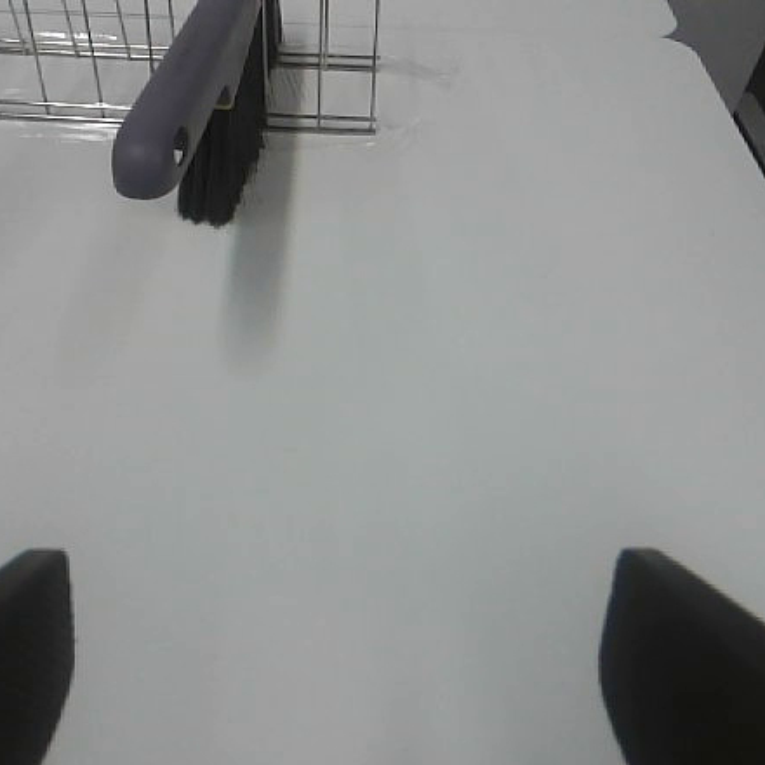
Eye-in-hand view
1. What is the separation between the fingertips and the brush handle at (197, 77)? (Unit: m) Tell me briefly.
The distance from the fingertips to the brush handle at (197, 77) is 0.327 metres.
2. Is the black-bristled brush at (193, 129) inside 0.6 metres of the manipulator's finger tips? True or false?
True
